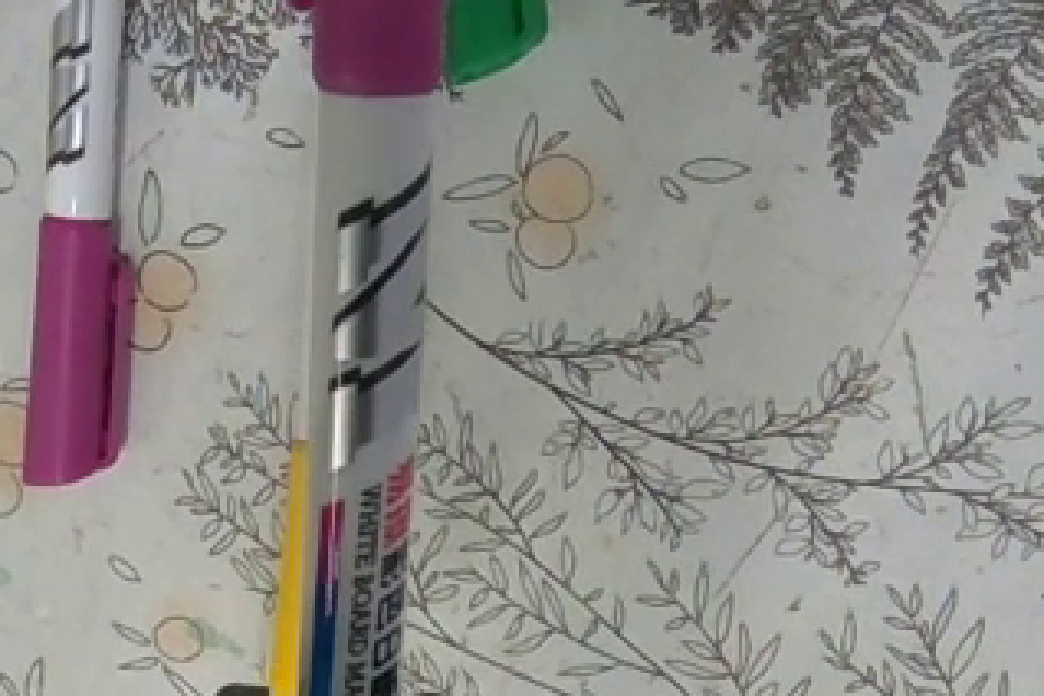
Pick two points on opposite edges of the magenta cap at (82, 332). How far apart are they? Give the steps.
Real span ≈ 3.9 cm
Edges: (72, 481), (91, 222)
Apparent span = √((91 - 72)² + (481 - 222)²) = 260 px
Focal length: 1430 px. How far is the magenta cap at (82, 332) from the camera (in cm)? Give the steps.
Depth = focal length · real span / apparent span = 1430 · 3.9 / 260 = 21.4 cm
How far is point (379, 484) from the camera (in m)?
0.123
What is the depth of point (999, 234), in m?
0.197
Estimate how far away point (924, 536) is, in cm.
21.0
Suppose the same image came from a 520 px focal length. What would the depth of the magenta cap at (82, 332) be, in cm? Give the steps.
Depth = focal length · real span / apparent span = 520 · 3.9 / 260 = 7.8 cm
